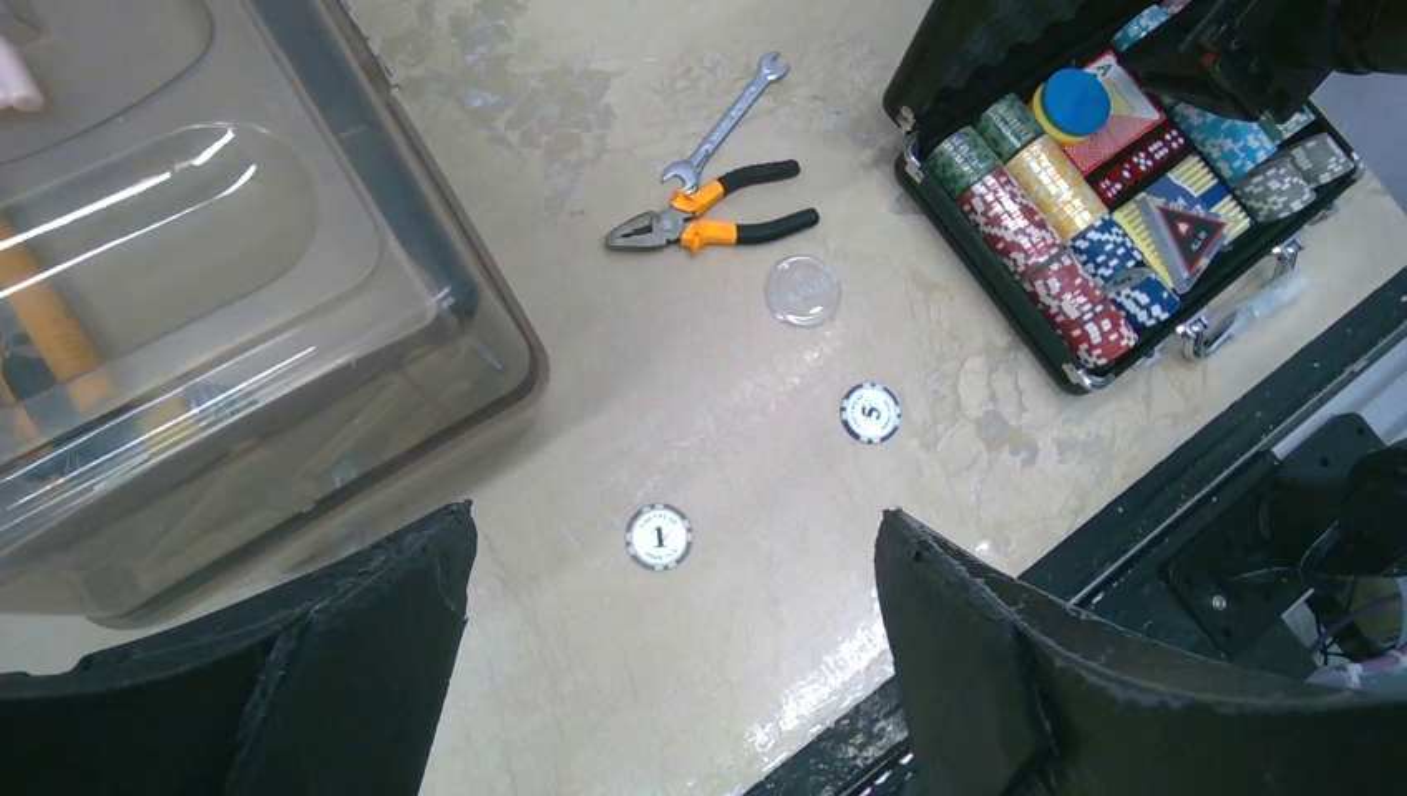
Q1. I need the width of the blue round button. Round it.
A1. About 5 cm across.

Q2. From this vantage point, how far off is the blue round button? Round it.
A2. Roughly 49 cm.

Q3. Estimate how far the wrench at (774, 70) lies from the blue round button at (1072, 95) in the physical scene. Round it.
A3. Roughly 21 cm.

